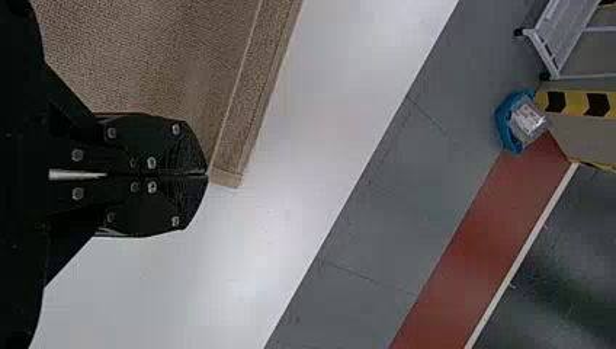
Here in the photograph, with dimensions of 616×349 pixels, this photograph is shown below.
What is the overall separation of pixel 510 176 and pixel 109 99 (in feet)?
7.306

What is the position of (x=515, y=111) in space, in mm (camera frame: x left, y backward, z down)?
(-1087, -1682, -333)

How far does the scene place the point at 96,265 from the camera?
254 millimetres

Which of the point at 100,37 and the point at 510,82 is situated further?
the point at 510,82

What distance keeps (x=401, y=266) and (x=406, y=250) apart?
0.095m

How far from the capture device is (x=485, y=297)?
224.6 cm

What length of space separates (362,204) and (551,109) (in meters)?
1.306

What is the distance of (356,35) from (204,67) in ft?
0.492

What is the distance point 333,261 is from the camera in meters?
1.453

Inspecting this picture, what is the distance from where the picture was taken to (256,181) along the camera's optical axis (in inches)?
11.72

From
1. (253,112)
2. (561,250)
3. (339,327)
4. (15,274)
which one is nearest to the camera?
(15,274)

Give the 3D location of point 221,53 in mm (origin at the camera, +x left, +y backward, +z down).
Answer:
(72, -246, -94)

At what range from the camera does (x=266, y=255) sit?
324 mm

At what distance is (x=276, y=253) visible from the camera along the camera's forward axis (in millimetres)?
329

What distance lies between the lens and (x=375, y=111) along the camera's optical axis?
0.339 m

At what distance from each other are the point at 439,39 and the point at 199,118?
1434 millimetres

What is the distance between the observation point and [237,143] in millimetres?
276

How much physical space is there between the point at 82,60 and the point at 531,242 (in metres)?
2.857

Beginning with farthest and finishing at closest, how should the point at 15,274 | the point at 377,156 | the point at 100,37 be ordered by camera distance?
the point at 377,156 → the point at 100,37 → the point at 15,274

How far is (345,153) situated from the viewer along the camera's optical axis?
335 mm

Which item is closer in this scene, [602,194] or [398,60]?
[398,60]

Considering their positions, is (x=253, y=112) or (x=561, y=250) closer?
(x=253, y=112)

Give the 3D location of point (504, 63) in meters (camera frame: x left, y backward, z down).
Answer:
(-1.012, -1.648, -0.579)
